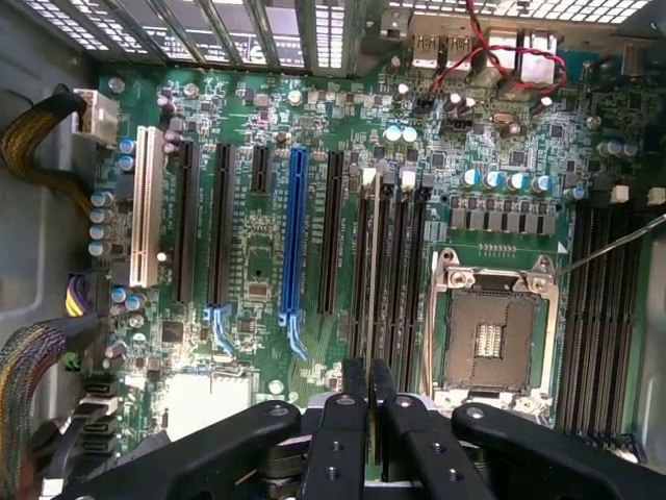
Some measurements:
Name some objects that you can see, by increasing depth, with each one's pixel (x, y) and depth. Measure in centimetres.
- multicolored cable bundle: [19, 143]; 16.1 cm
- multicolored cable bundle: [77, 304]; 19.4 cm
- green motherboard: [307, 225]; 23.0 cm

